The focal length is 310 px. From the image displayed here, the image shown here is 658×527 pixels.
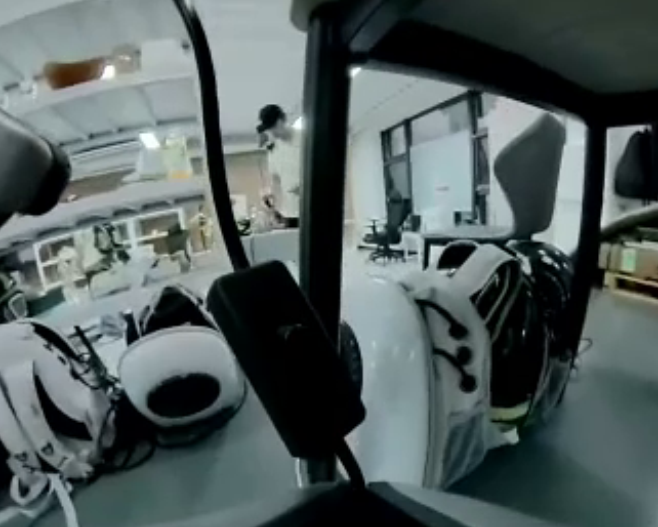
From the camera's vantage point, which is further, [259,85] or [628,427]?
[259,85]

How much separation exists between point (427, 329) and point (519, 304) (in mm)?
254

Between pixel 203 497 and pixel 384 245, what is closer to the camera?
pixel 203 497

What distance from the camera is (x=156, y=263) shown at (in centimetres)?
134.4

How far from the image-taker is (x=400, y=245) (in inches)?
208.97

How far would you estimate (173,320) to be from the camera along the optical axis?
3.150ft

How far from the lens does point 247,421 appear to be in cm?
82.9

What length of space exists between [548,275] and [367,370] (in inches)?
22.78

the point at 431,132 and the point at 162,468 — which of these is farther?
the point at 431,132

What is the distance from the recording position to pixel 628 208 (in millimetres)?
1985

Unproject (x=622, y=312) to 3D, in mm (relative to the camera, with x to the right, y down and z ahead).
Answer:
(1483, 176, 1185)

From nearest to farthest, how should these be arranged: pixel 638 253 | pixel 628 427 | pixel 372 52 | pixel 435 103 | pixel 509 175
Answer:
pixel 372 52, pixel 628 427, pixel 509 175, pixel 638 253, pixel 435 103

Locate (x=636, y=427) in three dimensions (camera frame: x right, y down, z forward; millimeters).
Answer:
(770, 369, 488)

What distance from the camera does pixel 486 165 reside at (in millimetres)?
4119

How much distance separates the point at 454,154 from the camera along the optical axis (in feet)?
15.459

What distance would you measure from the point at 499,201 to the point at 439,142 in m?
2.216

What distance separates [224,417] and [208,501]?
311mm

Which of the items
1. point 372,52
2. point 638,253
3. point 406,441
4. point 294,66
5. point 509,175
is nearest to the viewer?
point 372,52

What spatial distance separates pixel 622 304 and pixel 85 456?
2.412 metres

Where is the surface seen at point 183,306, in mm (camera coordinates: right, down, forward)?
(-478, 127, 980)

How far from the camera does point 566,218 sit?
7.978 feet

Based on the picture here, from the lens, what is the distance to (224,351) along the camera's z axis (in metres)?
0.735

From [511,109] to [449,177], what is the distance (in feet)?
6.469
